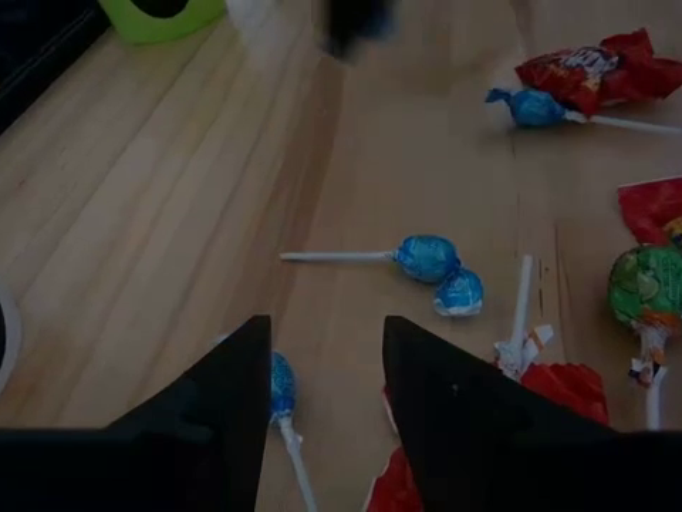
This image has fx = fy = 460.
If the robot kept only the left half of the image, would the red packet at (608, 73) still be visible? Format: JSON
Answer: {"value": "no"}
In standard image coordinates, is the x value of the lollipop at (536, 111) less than half the image width? Format: JSON
Answer: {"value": "no"}
Would a small rightward shift of the gripper, as seen by the wrist camera, take it away from or toward the red packet at (608, 73)? Format: JSON
Answer: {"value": "toward"}
